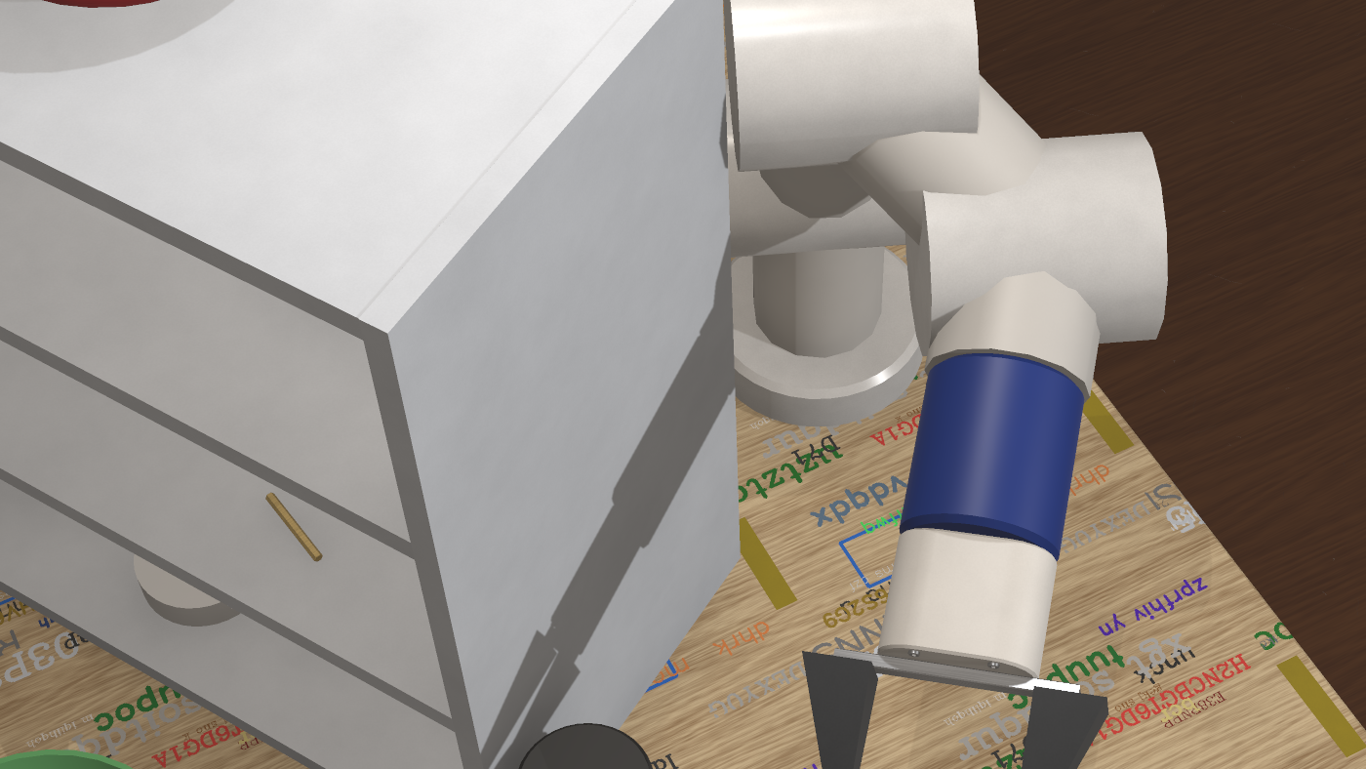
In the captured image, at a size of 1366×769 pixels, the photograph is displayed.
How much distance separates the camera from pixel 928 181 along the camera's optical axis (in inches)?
41.75

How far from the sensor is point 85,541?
1346mm

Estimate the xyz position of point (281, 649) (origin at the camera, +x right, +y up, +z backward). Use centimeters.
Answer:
(-21.7, -14.3, -130.0)

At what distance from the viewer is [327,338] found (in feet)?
3.438

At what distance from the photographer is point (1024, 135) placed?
3.524 ft

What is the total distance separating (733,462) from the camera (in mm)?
1258

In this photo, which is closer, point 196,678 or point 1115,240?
point 1115,240

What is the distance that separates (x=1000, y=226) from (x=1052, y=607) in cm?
32.6

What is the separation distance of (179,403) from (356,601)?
0.159 metres

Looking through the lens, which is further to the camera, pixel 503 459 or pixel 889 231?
pixel 889 231

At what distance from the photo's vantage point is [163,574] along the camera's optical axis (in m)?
1.309

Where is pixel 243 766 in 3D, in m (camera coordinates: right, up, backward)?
(-0.233, -0.202, -1.273)

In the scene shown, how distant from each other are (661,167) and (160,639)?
464 millimetres

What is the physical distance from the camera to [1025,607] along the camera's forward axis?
40.02 inches

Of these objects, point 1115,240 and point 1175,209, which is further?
point 1175,209

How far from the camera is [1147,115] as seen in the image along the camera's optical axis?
264.4 centimetres

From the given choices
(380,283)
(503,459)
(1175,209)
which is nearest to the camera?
(380,283)

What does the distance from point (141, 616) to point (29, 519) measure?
0.097 metres

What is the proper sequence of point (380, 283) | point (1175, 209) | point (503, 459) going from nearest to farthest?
point (380, 283) → point (503, 459) → point (1175, 209)

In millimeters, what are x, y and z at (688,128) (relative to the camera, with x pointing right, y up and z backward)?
(2, 109, -1020)

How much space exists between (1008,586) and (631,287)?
20.6 cm

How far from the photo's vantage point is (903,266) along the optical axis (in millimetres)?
1415

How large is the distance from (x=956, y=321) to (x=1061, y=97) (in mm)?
1655
